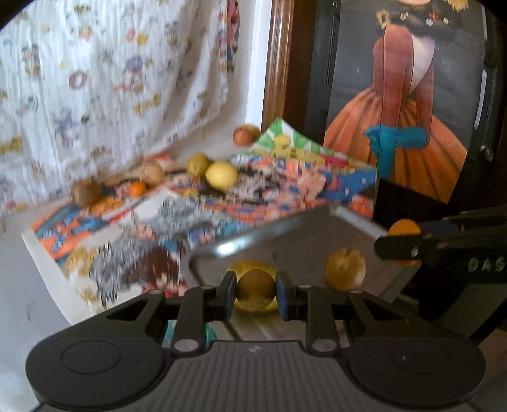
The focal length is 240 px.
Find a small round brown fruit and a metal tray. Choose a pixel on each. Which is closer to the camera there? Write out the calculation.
Small round brown fruit: at (256, 289), depth: about 14.3 cm
Metal tray: at (296, 245), depth: about 33.6 cm
Comparison: 14.3 < 33.6
Closer: small round brown fruit
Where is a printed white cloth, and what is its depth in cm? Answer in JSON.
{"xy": [103, 83], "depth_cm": 30.7}
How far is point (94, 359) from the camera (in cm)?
4.5
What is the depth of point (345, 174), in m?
0.493
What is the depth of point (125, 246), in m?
0.292
